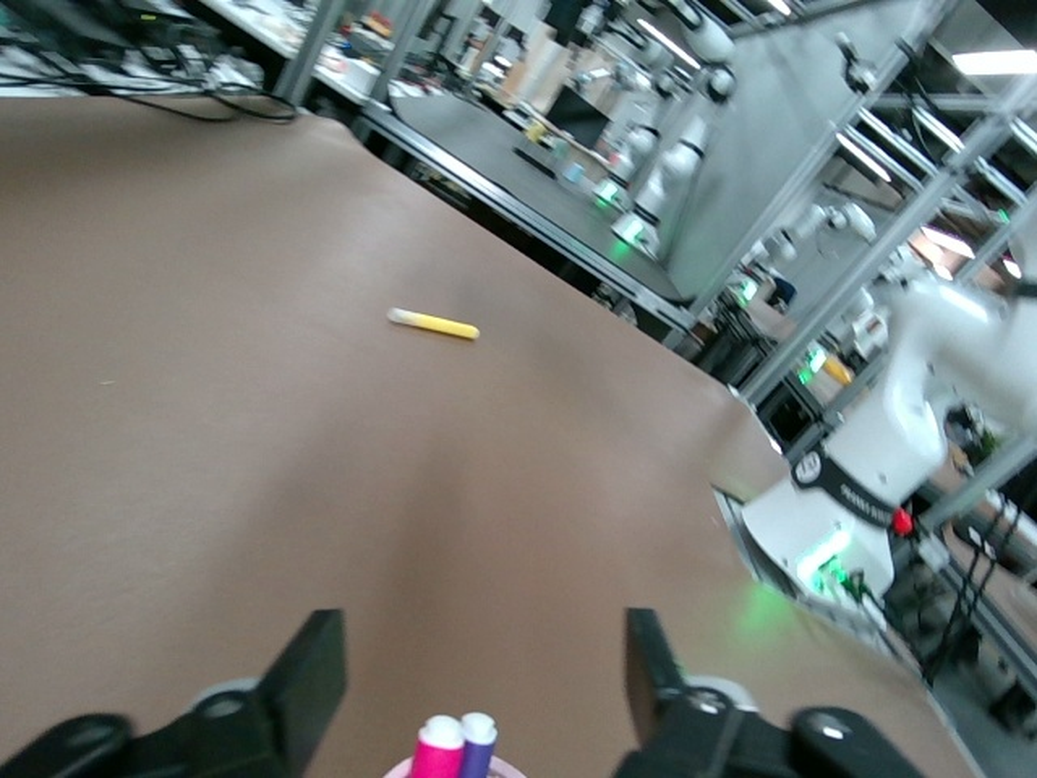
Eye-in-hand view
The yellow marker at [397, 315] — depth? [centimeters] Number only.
73.3
